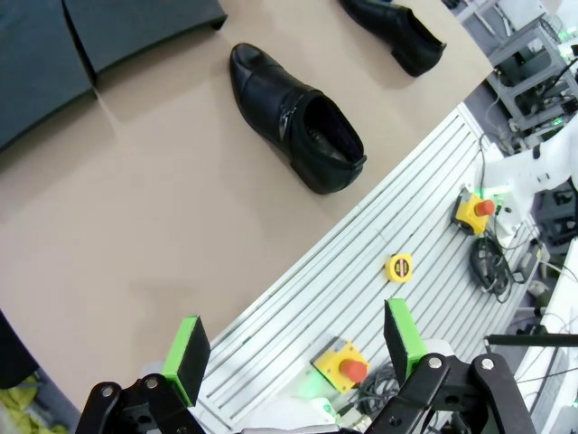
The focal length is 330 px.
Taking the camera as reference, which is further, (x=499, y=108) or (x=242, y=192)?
(x=499, y=108)

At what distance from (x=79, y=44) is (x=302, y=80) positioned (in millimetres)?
359

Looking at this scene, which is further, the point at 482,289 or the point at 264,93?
the point at 482,289

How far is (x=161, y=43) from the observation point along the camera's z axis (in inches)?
15.36

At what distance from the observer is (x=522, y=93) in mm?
2005

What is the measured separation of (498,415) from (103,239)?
1.424 feet

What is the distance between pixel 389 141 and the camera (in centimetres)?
55.2

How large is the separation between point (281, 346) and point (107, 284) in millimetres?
330

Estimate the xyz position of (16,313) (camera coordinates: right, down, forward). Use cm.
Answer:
(-36.7, 12.2, 31.8)

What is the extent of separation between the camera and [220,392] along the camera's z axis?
0.52m

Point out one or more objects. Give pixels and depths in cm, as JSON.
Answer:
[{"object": "shoe", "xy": [298, 121], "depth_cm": 40.5}, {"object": "ribbed metal apron", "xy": [361, 271], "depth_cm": 64.8}]

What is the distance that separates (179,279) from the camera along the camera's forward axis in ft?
1.33

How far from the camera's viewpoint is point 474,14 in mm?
2383

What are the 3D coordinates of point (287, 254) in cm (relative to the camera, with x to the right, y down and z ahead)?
(-0.4, 4.5, 45.8)

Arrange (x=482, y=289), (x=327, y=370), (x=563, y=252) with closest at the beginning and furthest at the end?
(x=327, y=370)
(x=482, y=289)
(x=563, y=252)

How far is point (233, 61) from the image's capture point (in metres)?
0.45

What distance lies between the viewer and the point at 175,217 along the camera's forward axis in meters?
0.41

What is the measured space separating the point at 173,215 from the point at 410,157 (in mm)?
563
